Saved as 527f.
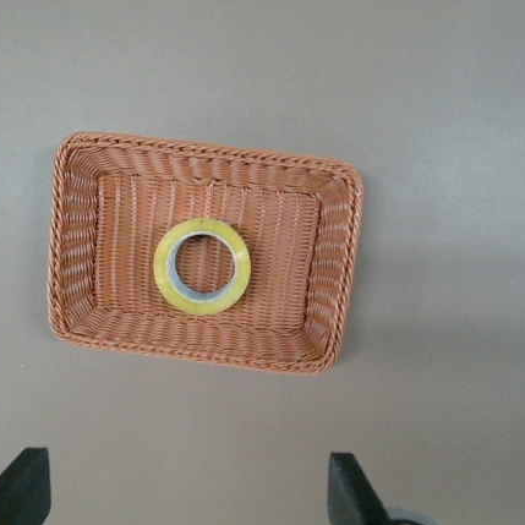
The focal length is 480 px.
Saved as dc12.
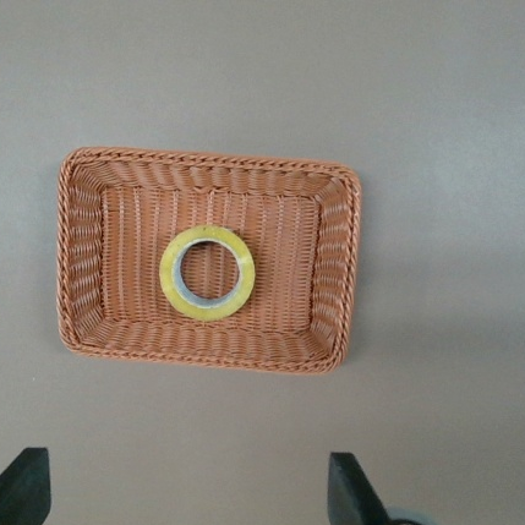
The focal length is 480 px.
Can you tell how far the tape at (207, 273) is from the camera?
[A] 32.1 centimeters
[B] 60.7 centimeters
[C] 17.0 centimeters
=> B
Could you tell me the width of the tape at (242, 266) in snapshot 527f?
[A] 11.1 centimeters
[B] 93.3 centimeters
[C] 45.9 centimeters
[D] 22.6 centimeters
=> A
